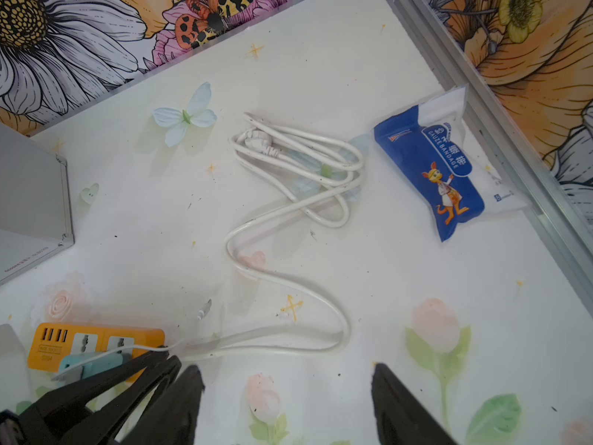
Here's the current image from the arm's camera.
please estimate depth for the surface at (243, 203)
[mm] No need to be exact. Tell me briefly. It's roughly 329 mm from the lens.
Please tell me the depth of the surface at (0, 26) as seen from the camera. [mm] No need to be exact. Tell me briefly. Depth: 352 mm.
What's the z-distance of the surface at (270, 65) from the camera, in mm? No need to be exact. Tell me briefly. 400 mm from the camera.
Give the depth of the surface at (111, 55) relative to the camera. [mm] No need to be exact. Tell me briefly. 431 mm, roughly.
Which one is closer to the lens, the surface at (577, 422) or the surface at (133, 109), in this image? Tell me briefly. The nearer one is the surface at (577, 422).
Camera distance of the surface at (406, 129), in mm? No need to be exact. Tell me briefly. About 296 mm from the camera.
